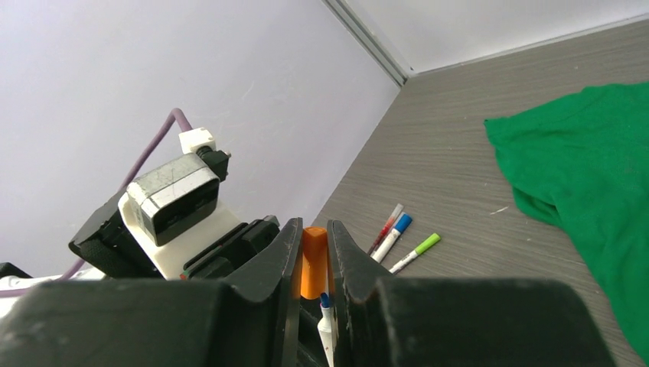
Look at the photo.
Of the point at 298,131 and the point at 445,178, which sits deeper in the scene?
The point at 298,131
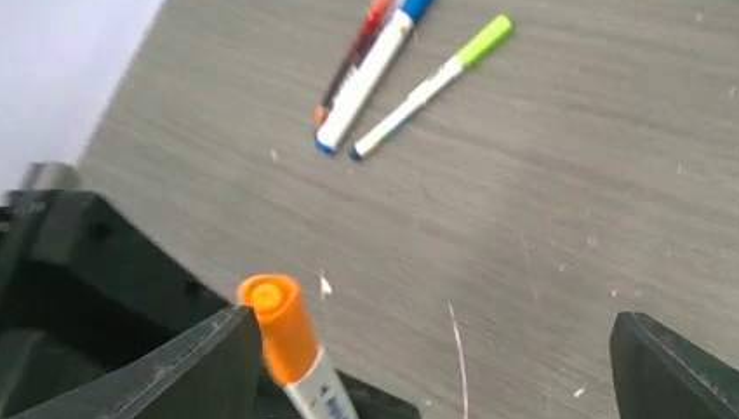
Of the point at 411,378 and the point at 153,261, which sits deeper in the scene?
The point at 411,378
